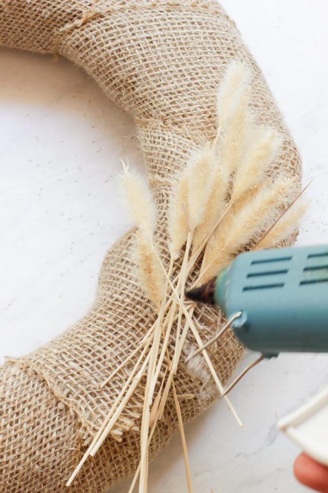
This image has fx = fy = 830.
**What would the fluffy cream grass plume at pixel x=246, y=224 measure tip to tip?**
5.6 cm

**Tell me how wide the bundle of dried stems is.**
6.2 cm

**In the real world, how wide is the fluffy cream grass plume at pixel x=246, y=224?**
1.5 cm

